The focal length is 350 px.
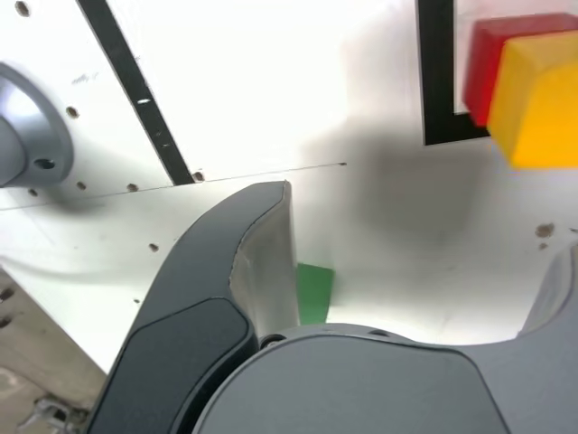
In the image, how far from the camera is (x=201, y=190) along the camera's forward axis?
0.921ft

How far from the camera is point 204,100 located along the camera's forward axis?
0.766 ft

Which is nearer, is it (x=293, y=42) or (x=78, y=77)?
(x=293, y=42)

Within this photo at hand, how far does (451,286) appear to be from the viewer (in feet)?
0.948

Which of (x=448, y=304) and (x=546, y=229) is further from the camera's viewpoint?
(x=448, y=304)

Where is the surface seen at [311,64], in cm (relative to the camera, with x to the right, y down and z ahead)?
(1.5, -9.0, 20.7)

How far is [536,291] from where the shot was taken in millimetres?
274

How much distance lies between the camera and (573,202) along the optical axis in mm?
225

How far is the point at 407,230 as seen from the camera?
264mm

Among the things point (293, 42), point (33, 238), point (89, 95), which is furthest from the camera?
point (33, 238)

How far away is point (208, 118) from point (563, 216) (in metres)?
0.247

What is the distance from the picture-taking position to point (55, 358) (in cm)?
241.6

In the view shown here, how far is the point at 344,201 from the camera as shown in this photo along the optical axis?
0.260m

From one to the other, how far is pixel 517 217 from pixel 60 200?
1.229ft

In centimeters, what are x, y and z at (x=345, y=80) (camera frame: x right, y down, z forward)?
(3.5, -8.1, 20.8)

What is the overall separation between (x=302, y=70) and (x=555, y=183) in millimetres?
173

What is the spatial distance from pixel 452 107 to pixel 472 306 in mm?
178

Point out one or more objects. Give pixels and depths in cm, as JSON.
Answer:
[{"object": "red cube", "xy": [492, 64], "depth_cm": 15.4}]
